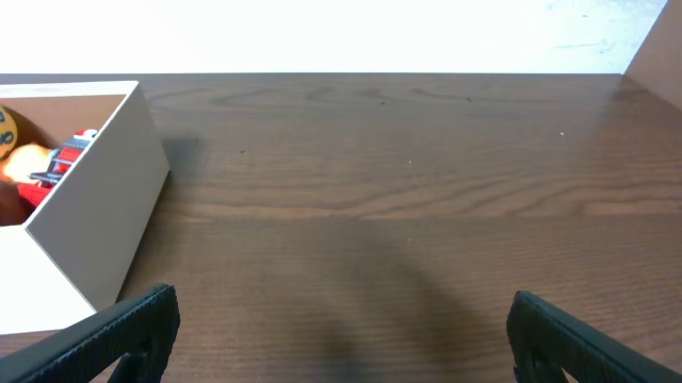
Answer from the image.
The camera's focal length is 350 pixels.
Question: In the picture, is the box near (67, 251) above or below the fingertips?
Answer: above

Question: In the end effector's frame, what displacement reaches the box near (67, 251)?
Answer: left by 16.3 centimetres, down by 4.8 centimetres, forward by 9.9 centimetres

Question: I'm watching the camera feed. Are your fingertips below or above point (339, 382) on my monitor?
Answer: above

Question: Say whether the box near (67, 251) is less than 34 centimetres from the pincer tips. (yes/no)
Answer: yes

